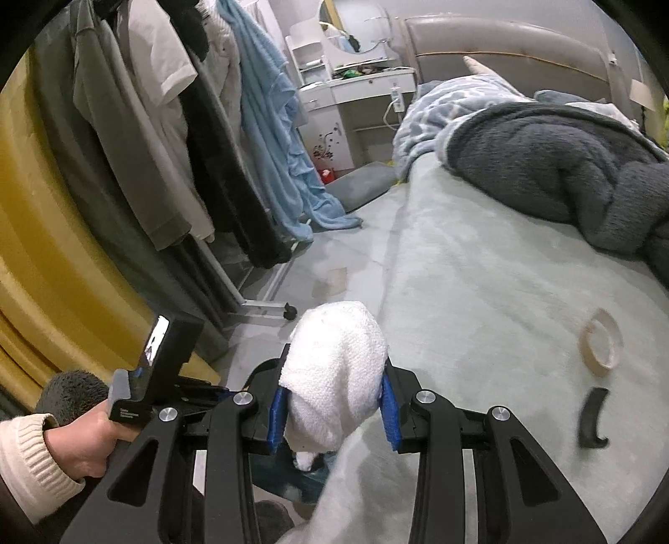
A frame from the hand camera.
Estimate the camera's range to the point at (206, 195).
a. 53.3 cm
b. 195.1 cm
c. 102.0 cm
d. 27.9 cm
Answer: a
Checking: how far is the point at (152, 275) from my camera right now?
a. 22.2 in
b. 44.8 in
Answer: a
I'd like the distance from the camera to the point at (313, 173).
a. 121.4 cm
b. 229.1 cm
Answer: a
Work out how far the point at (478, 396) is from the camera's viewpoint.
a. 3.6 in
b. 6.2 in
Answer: b
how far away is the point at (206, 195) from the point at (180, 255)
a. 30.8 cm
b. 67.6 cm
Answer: a
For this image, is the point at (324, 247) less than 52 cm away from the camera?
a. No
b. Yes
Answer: a
